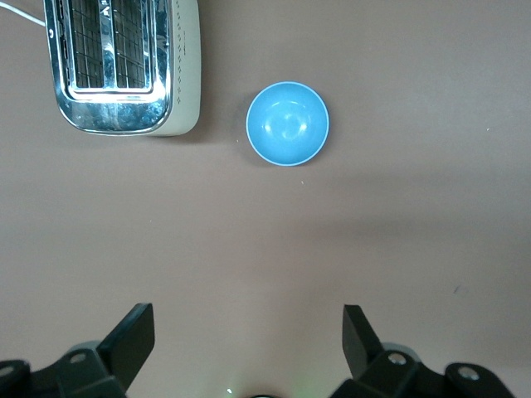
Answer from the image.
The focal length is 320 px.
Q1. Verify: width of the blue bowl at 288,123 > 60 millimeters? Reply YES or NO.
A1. YES.

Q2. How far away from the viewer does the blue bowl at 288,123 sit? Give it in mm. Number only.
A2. 555

